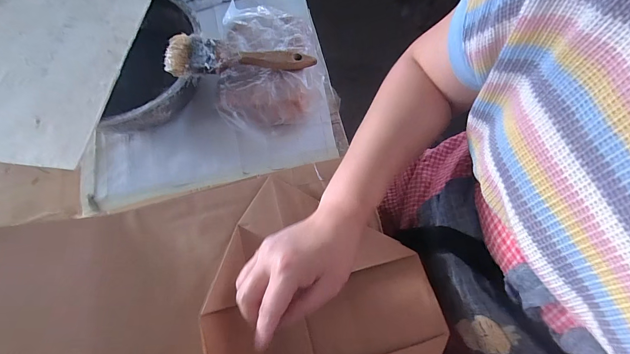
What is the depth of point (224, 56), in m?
0.353
